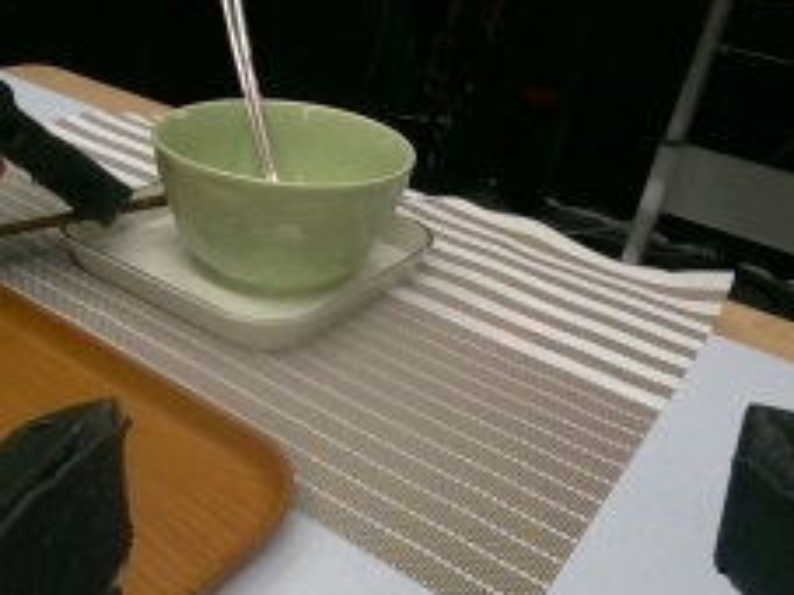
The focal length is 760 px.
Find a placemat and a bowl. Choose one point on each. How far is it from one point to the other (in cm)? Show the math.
Placemat: at (459, 414), depth ≈ 30.8 cm
Bowl: at (281, 232), depth ≈ 32.2 cm
Gap in the image plane ≈ 10.6 cm
Depth gap = 32.2 - 30.8 = 1.4 cm
Straight-line distance = sqrt(gap in the image plane^2 + depth gap^2) = sqrt(10.6^2 + 1.4^2) = 10.7 cm
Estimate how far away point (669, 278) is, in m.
0.44
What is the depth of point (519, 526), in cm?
26.0
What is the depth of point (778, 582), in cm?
8.1
